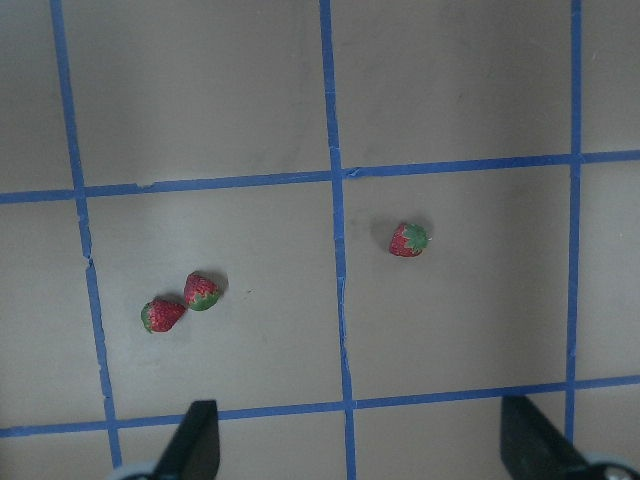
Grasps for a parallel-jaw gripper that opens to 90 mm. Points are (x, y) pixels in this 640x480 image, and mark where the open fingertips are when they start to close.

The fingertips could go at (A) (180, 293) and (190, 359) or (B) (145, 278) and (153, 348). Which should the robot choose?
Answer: B

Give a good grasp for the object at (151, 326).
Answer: [[161, 288], [167, 337]]

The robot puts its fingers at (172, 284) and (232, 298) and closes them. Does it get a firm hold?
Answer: Yes

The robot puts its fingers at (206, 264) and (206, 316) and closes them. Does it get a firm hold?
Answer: Yes

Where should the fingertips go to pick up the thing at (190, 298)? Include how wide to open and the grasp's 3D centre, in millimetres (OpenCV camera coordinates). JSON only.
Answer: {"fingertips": [[177, 272], [225, 307]], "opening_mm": 57, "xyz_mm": [-116, 47, 450]}

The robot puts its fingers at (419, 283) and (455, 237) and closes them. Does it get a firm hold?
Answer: No

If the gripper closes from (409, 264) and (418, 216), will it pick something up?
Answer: Yes

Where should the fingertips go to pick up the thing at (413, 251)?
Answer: [[389, 264], [422, 215]]

